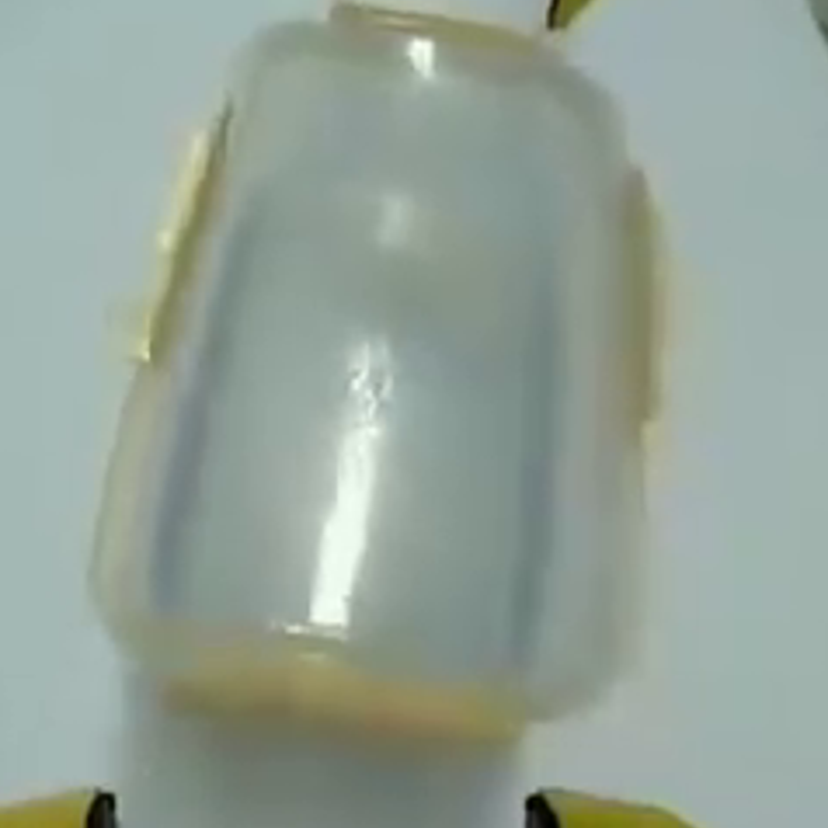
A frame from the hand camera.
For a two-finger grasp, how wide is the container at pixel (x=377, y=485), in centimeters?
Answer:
I'd put it at 16.6 centimetres.
